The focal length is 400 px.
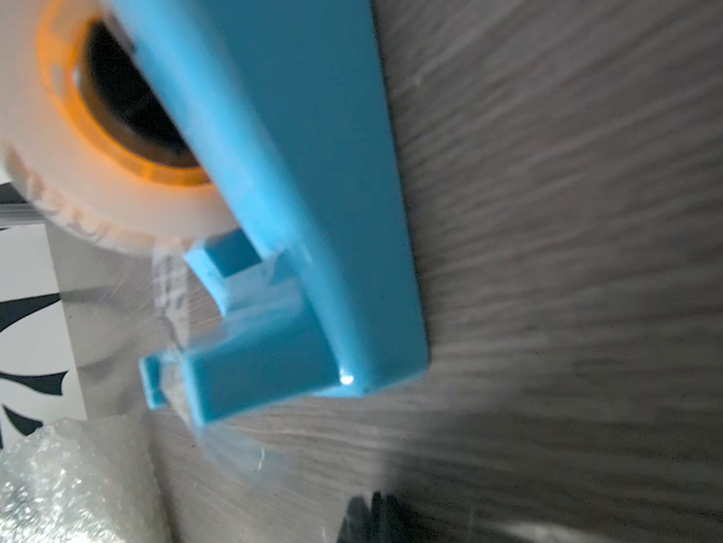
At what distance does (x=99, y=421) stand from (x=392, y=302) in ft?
0.965

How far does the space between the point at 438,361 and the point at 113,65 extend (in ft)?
0.247

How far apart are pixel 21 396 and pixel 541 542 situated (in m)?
0.990

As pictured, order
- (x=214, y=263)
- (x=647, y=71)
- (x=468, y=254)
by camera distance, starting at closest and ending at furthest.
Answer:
(x=647, y=71), (x=468, y=254), (x=214, y=263)

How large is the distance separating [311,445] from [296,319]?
0.219ft

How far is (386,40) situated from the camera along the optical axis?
74 mm

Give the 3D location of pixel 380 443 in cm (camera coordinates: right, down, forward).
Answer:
(0.5, 3.9, 9.6)

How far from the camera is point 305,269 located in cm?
7.0

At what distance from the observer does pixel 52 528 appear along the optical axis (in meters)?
0.256

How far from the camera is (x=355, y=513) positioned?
8.4 cm

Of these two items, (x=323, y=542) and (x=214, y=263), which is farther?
(x=323, y=542)

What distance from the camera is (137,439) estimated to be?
1.025ft

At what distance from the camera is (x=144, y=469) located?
0.300 m

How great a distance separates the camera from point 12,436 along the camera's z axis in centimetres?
76.1

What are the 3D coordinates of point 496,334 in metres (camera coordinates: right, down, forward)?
(0.023, 0.010, 0.066)

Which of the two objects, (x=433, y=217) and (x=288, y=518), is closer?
(x=433, y=217)

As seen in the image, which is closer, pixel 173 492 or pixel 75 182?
pixel 75 182

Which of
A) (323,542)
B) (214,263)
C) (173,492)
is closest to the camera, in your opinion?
(214,263)

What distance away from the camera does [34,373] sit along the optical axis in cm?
79.1

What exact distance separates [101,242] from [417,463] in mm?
76

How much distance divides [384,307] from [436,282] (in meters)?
0.011

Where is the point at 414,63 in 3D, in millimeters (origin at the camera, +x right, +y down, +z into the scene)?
(9, -33, 70)

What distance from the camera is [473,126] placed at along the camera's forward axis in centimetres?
6.3
